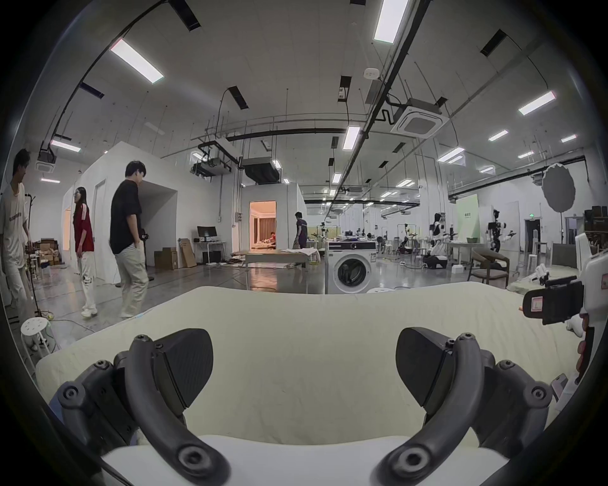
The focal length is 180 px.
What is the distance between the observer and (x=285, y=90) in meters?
4.10

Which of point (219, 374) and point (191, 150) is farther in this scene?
point (191, 150)

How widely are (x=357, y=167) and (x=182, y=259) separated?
28.709 ft

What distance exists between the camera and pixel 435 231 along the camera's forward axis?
412.9cm

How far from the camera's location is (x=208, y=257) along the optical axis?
5328 mm

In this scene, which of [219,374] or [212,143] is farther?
[212,143]

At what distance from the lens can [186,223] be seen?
16.039ft

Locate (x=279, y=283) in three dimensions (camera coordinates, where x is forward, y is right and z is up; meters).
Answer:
(3.541, -0.503, -0.802)

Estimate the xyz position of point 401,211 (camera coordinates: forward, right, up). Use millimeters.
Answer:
(7957, 4767, 1573)

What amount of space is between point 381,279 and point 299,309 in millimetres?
3241

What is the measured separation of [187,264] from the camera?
4.62 metres

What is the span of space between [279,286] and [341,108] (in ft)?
19.16

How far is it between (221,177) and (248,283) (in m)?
5.67

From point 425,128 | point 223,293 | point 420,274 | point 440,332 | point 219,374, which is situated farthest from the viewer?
point 420,274

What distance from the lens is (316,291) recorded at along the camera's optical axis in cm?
287.3

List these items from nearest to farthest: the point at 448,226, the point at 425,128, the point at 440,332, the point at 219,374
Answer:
the point at 219,374, the point at 440,332, the point at 425,128, the point at 448,226

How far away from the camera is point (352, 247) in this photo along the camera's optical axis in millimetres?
2063

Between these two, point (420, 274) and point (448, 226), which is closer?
point (420, 274)

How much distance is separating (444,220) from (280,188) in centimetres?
684.8

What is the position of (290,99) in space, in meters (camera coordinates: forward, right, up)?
(4.492, -0.450, 4.584)

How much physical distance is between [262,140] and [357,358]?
8.37m

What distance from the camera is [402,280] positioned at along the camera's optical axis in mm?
3334

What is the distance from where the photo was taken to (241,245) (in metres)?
7.08
